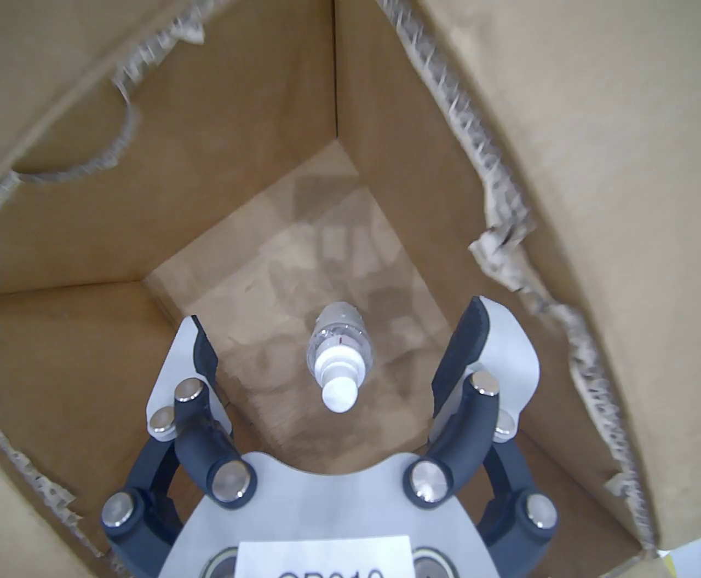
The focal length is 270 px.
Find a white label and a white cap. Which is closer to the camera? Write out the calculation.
White label: pixel (363, 556), depth ~ 4.5 cm
White cap: pixel (339, 368), depth ~ 11.7 cm
Compare the depths: 4.5 < 11.7
Closer: white label
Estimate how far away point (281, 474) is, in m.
0.057
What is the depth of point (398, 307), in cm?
24.0
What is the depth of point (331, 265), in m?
0.235
